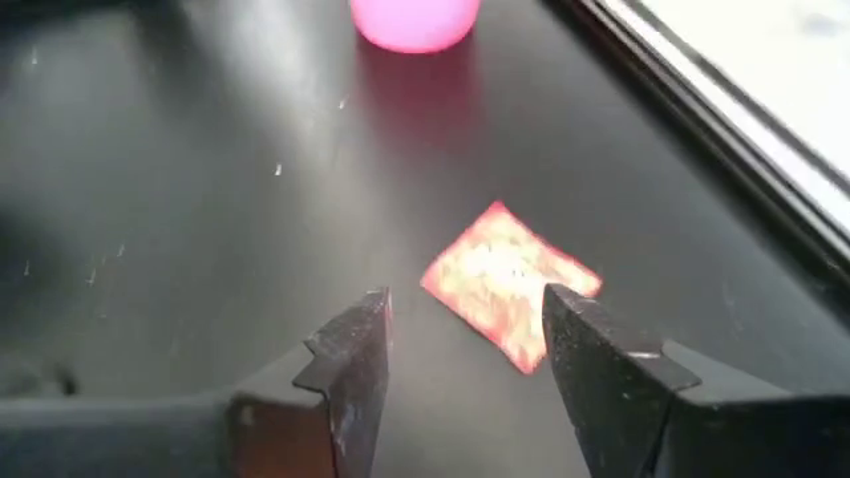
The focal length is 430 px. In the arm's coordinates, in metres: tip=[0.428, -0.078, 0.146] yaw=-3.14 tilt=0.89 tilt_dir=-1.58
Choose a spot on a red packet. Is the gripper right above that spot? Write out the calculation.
Red packet: pixel (505, 287)
Going straight down, the gripper lands at: (439, 405)
Gap right in the picture ≈ 0.042 m
Gap up in the picture ≈ 0.069 m
Picture right, in the arm's axes = (cos(yaw), sin(yaw)) = (cos(-3.14), sin(-3.14)) = (-1.000, -0.002)
Picture up, in the arm's axes = (-sin(yaw), cos(yaw)) = (0.002, -1.000)
Move = gap right × picture right + gap up × picture up = 0.042 × (-1.000, -0.002) + 0.069 × (0.002, -1.000) = (-0.042, -0.069) m
New position = tip + move = (0.428, -0.078) + (-0.042, -0.069) = (0.386, -0.147) m
Distance to move = √((-0.042)² + (-0.069)²) = 0.081 m
Lined up (within 0.02 m)? 0.081 ≥ 0.02, so no
